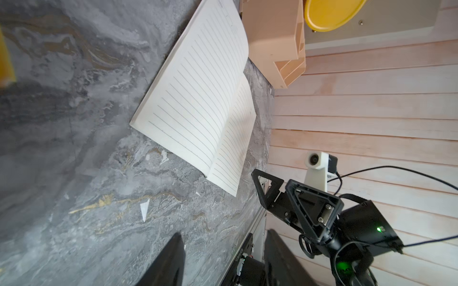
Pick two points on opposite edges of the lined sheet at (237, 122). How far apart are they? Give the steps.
Physical size ~ 20.5 cm
Endpoints: (221, 187), (248, 82)
Size in the image = sqrt((248 - 221)**2 + (187 - 82)**2) = 108 px
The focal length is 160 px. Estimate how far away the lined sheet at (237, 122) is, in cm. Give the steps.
Distance = focal length * physical size / size in the image = 160 * 20.5 / 108 = 30.4 cm
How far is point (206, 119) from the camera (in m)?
0.20
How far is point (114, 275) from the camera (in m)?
0.13
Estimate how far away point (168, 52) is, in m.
0.15
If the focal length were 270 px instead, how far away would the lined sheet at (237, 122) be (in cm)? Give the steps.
Distance = focal length * physical size / size in the image = 270 * 20.5 / 108 = 51.2 cm
